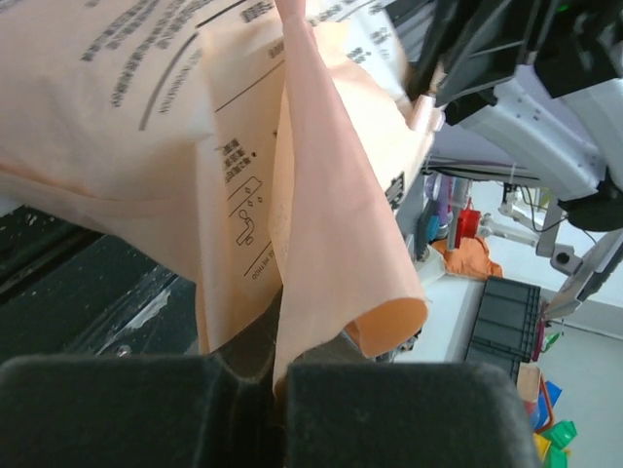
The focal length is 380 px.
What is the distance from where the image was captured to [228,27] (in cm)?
13.4

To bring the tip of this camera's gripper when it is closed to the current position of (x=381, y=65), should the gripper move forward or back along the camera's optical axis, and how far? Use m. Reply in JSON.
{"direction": "forward", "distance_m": 0.055}

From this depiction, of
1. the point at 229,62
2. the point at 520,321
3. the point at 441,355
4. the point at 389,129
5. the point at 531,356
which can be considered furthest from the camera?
the point at 441,355

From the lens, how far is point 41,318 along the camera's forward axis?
0.199 m

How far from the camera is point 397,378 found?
33mm

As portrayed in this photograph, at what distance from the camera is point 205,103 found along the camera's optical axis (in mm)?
123

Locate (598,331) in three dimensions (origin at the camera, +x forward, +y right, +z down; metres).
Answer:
(1.962, 1.479, 0.485)

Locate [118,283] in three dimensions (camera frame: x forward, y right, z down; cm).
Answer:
(23.6, -12.2, 2.8)

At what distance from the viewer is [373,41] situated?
0.646ft

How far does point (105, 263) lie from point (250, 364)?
192mm

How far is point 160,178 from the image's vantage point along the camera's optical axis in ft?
0.423

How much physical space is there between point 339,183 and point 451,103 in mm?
379

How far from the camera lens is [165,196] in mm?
133

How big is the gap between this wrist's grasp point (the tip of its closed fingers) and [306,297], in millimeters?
62

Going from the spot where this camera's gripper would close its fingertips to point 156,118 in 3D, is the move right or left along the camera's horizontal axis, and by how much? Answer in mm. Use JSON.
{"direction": "left", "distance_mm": 44}

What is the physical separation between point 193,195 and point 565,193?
0.515 meters

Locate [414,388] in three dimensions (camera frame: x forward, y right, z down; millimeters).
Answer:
(32, 8, 13)

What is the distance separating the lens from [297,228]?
0.317 ft

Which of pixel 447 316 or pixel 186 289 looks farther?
pixel 447 316

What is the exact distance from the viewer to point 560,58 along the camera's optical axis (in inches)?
12.64

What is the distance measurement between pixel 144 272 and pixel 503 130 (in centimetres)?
40.7

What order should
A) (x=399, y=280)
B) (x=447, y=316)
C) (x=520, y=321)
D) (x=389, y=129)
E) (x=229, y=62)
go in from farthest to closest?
(x=447, y=316) → (x=520, y=321) → (x=389, y=129) → (x=229, y=62) → (x=399, y=280)

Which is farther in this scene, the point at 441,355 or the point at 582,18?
the point at 441,355

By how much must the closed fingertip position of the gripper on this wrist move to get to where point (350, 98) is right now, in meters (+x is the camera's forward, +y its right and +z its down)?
(0.005, 0.021, -0.075)

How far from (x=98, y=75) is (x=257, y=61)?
53 millimetres

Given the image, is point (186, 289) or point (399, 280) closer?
point (399, 280)

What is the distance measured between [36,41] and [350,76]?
115 millimetres
